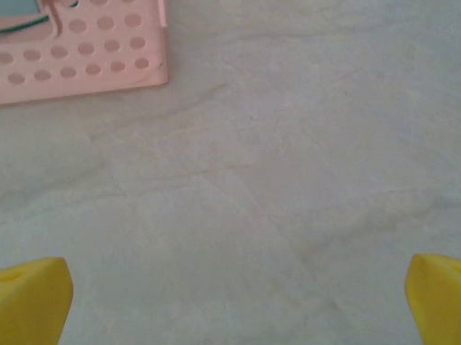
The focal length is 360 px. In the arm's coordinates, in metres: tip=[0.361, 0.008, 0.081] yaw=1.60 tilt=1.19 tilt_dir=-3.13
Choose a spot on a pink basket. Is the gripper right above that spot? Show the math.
Pink basket: pixel (101, 42)
Spot straight below the gripper: (231, 340)
Gap right in the image: about -0.074 m
Gap up in the image: about 0.139 m
Image right, in the arm's axes = (cos(yaw), sin(yaw)) = (cos(1.60), sin(1.60)) = (-0.029, 1.000)
Image up, in the arm's axes = (-sin(yaw), cos(yaw)) = (-1.000, -0.029)
Move = gap right * image right + gap up * image up = -0.074 * (-0.029, 1.000) + 0.139 * (-1.000, -0.029) = (-0.137, -0.078) m
New position = tip + move = (0.361, 0.008) + (-0.137, -0.078) = (0.224, -0.070) m
Length of the move = sqrt((-0.137)^2 + (-0.078)^2) = 0.158 m
Lined up (within 0.02 m)? 0.158 >= 0.02, so no
